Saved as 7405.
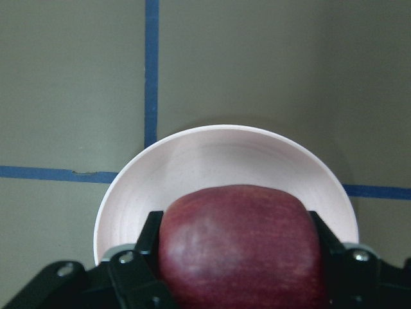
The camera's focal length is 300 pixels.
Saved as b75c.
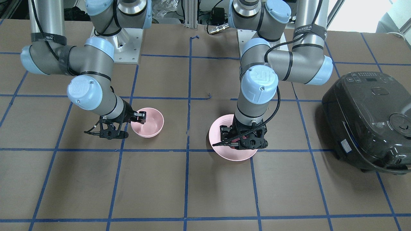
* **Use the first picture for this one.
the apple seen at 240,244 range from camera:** 11 cm.
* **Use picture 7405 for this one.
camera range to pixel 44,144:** 24 cm.
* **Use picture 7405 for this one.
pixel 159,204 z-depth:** 24 cm.
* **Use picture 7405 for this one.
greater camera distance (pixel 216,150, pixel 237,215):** Pixel 216,150.
